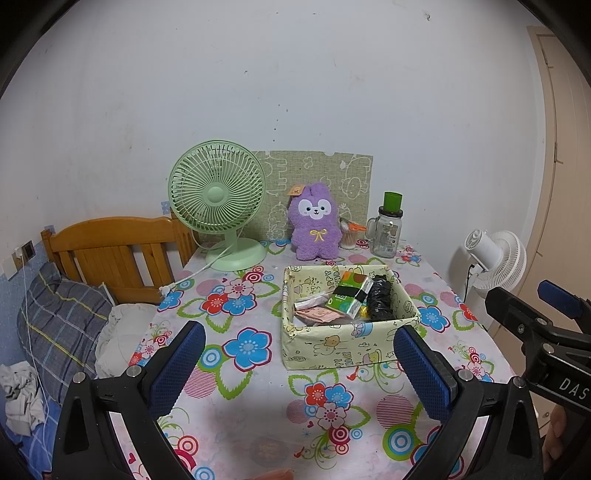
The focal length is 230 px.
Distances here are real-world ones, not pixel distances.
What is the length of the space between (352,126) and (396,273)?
1.466 feet

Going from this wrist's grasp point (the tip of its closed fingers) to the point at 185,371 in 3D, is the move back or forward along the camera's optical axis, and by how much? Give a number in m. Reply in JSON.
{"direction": "back", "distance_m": 0.046}

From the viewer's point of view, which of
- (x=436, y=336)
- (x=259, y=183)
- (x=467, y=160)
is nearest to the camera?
(x=436, y=336)

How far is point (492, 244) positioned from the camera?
609 mm

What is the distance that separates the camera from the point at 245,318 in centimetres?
42.3

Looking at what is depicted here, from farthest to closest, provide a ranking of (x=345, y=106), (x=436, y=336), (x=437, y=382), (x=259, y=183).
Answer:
(x=345, y=106) > (x=259, y=183) > (x=436, y=336) > (x=437, y=382)

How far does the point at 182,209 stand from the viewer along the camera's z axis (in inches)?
17.75

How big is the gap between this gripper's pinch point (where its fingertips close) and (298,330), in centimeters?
14.7

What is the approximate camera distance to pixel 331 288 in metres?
0.418

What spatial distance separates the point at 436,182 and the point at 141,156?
3.353 feet

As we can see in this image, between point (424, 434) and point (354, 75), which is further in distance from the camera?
point (354, 75)

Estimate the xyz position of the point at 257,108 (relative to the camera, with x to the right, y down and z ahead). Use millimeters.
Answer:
(-116, -430, 544)

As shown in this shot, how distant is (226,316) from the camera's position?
425 millimetres

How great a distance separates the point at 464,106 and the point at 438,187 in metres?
0.365

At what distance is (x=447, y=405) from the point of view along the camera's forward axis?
56mm

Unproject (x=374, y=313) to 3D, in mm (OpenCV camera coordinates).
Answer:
(121, 87, 338)

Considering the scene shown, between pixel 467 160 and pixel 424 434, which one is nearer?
pixel 424 434

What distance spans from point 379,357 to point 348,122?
620mm

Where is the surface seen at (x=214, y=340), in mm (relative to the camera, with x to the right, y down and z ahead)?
(-148, 147, 366)

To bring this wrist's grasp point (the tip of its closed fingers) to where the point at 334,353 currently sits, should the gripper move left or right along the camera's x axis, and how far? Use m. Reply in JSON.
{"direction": "right", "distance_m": 0.050}

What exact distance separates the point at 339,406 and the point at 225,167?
0.466m

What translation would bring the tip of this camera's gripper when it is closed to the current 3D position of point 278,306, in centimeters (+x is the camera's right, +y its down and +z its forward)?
(-3.9, 6.4, 32.7)

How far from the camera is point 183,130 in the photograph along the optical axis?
21.55 inches

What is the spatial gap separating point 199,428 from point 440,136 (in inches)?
38.62

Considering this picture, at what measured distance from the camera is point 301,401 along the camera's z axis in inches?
10.79

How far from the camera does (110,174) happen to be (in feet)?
1.855

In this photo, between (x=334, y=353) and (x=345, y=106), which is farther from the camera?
(x=345, y=106)
